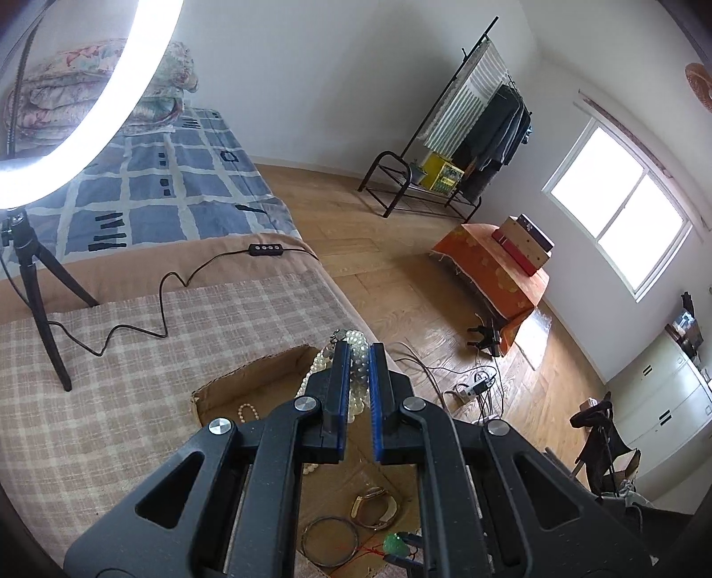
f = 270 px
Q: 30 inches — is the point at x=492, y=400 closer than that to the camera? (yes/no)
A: no
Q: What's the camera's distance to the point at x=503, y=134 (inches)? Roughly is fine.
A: It's roughly 67 inches from the lens.
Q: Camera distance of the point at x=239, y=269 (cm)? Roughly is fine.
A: 44 centimetres, roughly.
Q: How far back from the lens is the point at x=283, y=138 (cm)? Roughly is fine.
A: Around 148 centimetres.
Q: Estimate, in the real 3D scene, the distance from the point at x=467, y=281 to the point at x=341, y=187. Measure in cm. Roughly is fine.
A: Around 105 centimetres.
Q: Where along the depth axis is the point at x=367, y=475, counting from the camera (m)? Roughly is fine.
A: Looks like 0.29 metres.
